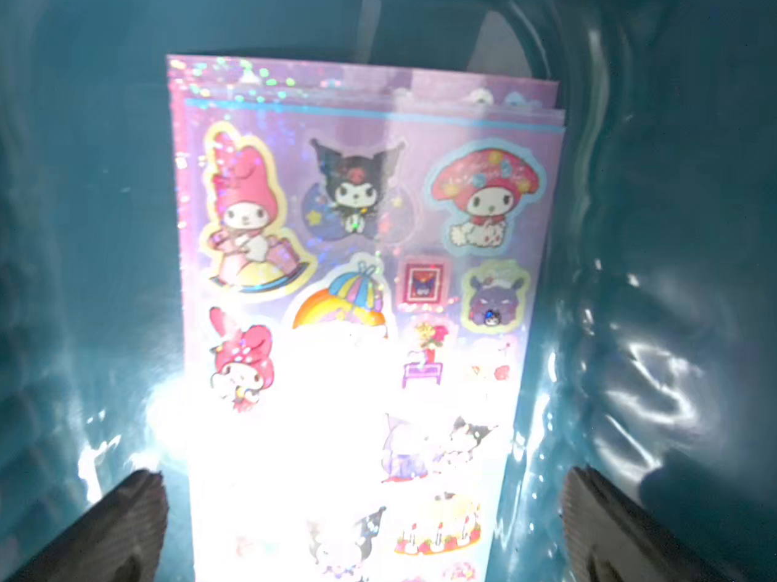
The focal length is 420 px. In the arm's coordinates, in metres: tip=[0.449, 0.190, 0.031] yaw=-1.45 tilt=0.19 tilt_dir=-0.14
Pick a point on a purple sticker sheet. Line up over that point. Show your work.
Purple sticker sheet: at (367, 182)
Where the gripper would land: (354, 424)
Error right in the image ≈ 0.003 m
Error up in the image ≈ 0.063 m
Image right, in the arm's axes = (cos(yaw), sin(yaw)) = (cos(-1.45), sin(-1.45)) = (0.121, -0.993)
Image up, in the arm's axes = (-sin(yaw), cos(yaw)) = (0.993, 0.121)
Move = error right * image right + error up * image up = 0.003 * (0.121, -0.993) + 0.063 * (0.993, 0.121) = (0.063, 0.005) m
New position = tip + move = (0.449, 0.190) + (0.063, 0.005) = (0.512, 0.195) m
Distance to move = sqrt(0.063^2 + 0.005^2) = 0.063 m
Lined up before moving (within 0.02 m)? 0.063 >= 0.02, so no
